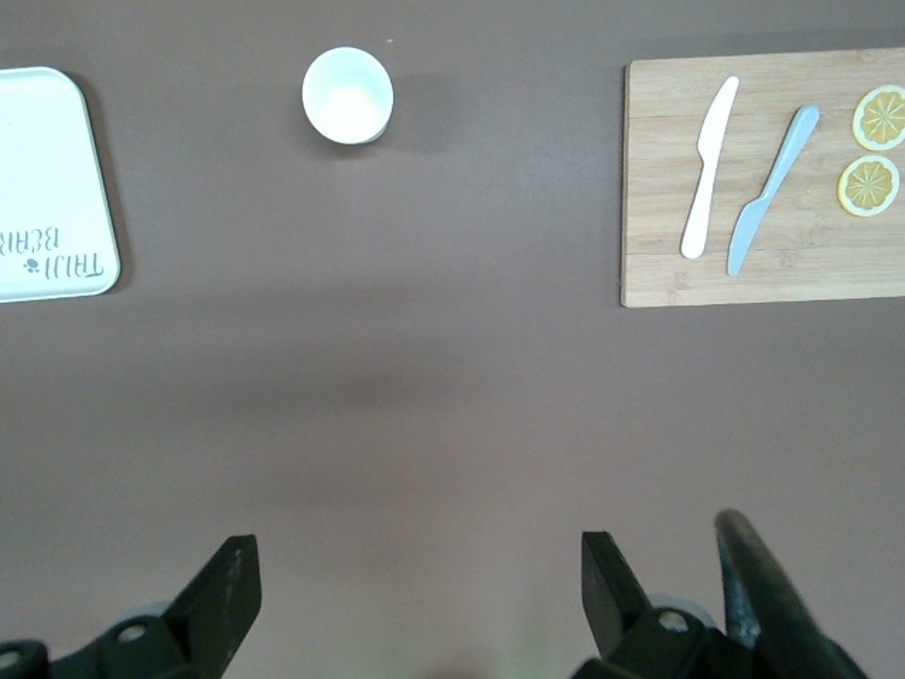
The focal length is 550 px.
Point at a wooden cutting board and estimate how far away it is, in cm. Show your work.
Pixel: (665, 269)
Edge pixels: (758, 56), (767, 302)
Span in pixels = √((767 − 758)² + (302 − 56)²) = 246 px
Real span ≈ 23.9 cm
Depth = focal length × real span / span in pixels = 550 × 23.9 / 246 = 53.4 cm
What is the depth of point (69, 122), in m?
0.536
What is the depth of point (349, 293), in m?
0.577
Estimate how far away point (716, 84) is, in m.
0.518
